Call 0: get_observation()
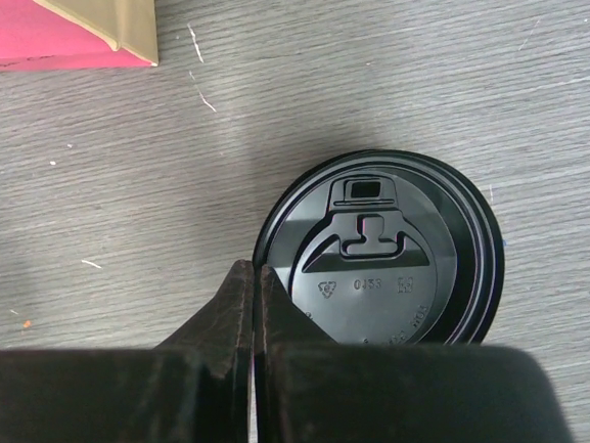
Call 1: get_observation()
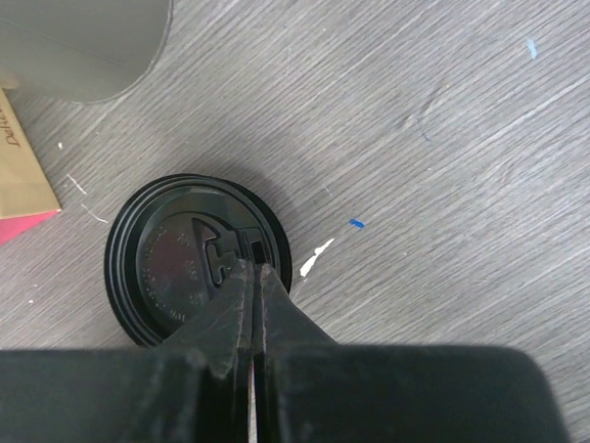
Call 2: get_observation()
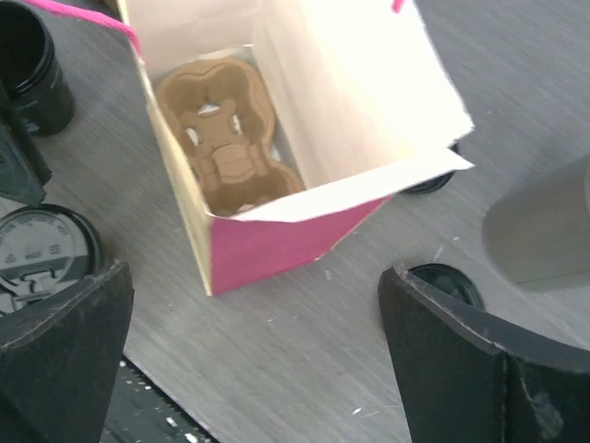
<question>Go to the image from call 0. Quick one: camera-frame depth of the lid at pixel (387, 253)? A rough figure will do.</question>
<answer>~17 centimeters</answer>
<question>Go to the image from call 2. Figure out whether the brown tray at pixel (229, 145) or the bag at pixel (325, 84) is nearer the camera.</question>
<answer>The bag</answer>
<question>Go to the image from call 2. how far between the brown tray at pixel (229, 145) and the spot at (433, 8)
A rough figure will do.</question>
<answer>~31 centimeters</answer>
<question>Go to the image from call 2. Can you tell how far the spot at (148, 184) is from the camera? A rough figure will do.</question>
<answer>~43 centimeters</answer>
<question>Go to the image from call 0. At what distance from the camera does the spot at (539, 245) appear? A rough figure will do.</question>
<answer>~22 centimeters</answer>
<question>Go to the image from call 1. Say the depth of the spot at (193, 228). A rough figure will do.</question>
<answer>~22 centimeters</answer>
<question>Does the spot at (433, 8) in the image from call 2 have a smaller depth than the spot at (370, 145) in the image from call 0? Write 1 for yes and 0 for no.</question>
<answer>0</answer>
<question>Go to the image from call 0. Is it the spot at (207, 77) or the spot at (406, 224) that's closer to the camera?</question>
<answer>The spot at (406, 224)</answer>
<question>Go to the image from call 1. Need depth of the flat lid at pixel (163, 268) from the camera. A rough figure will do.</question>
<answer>~22 centimeters</answer>
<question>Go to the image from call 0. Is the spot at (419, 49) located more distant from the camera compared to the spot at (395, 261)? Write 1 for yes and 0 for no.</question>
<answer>1</answer>
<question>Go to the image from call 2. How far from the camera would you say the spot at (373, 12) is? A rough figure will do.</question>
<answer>~21 centimeters</answer>
